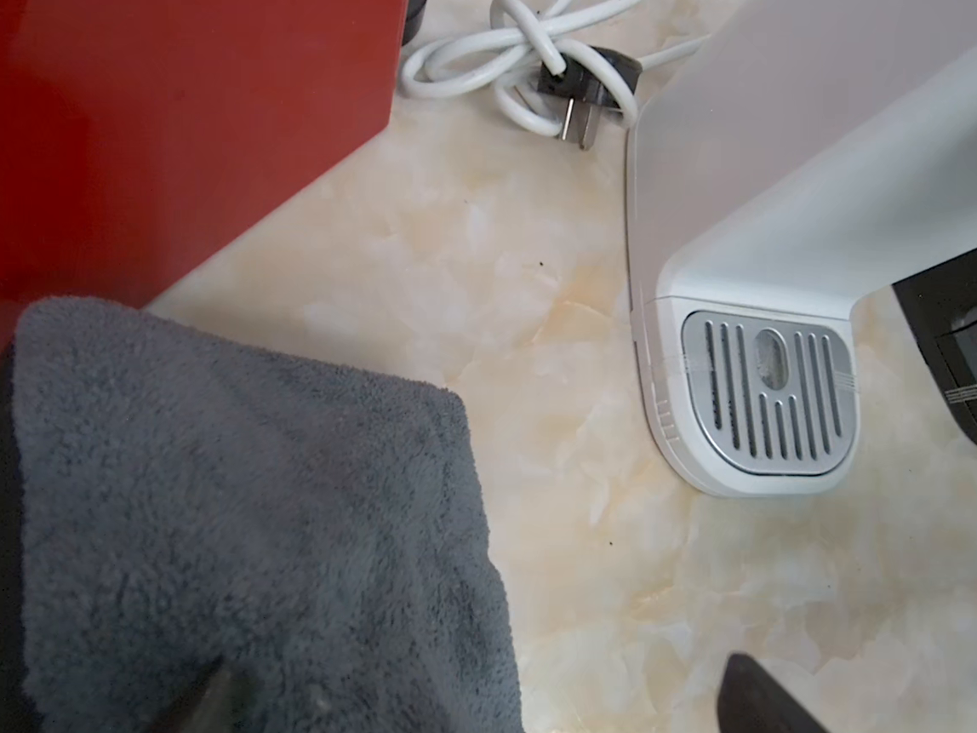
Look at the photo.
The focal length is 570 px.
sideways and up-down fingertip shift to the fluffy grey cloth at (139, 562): left by 5.7 centimetres; up by 1.9 centimetres
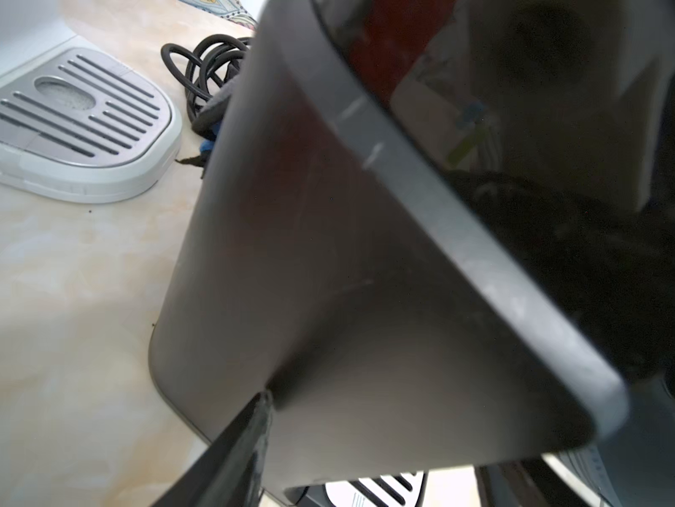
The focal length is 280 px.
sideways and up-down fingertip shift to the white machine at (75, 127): left by 18.2 centimetres; up by 7.1 centimetres
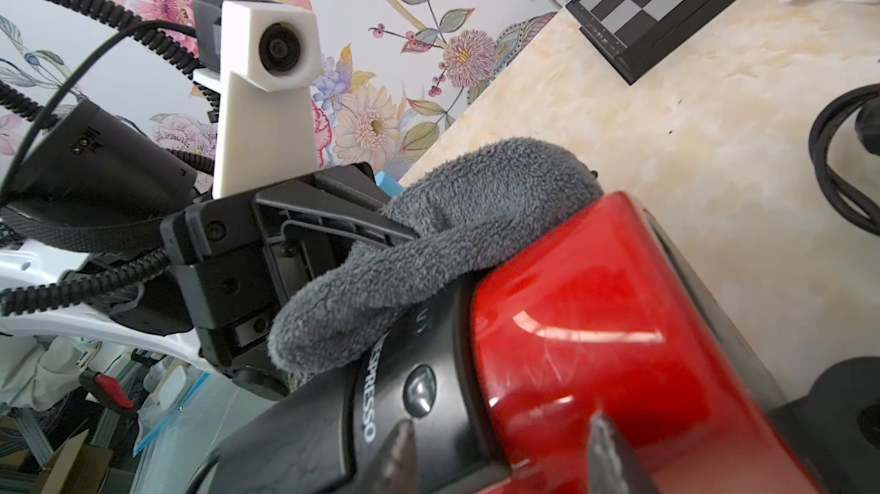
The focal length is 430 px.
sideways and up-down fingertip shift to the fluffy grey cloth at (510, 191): right by 0.1 centimetres; up by 2.8 centimetres
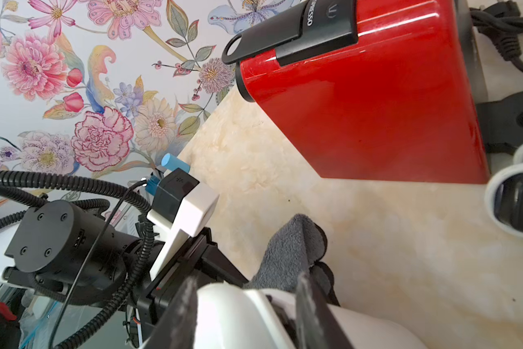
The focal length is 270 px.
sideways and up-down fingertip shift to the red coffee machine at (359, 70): right by 8.6 centimetres; up by 3.8 centimetres
